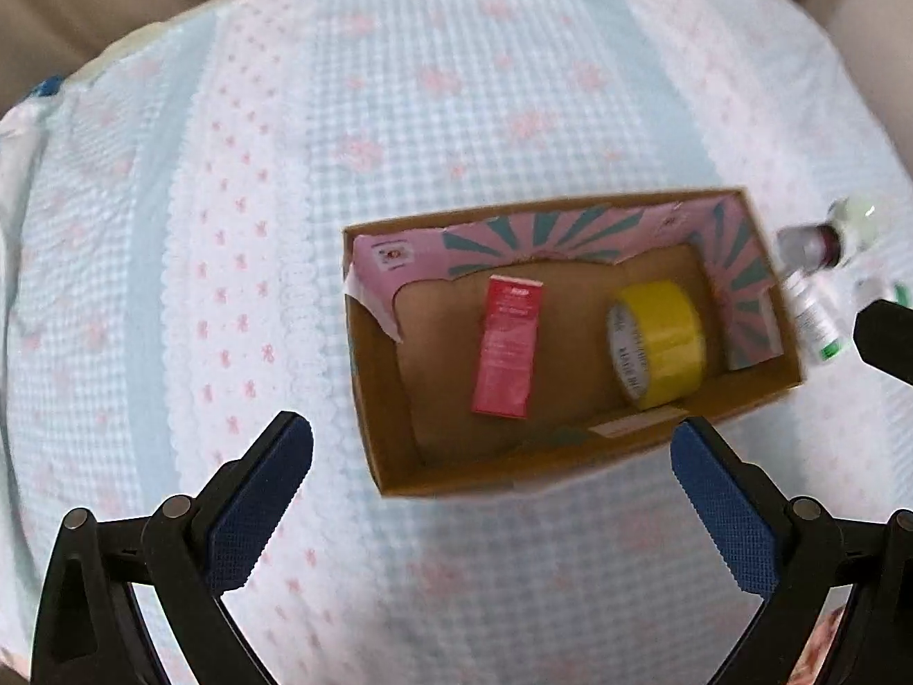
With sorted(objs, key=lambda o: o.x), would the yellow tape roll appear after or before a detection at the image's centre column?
after
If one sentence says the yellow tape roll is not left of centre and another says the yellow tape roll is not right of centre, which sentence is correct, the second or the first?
the first
